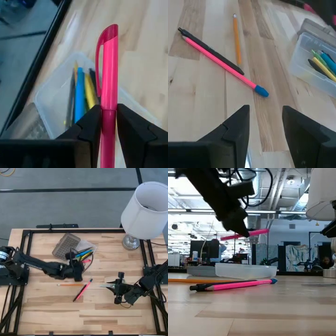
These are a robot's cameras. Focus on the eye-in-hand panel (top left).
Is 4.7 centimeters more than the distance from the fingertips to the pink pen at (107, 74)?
yes
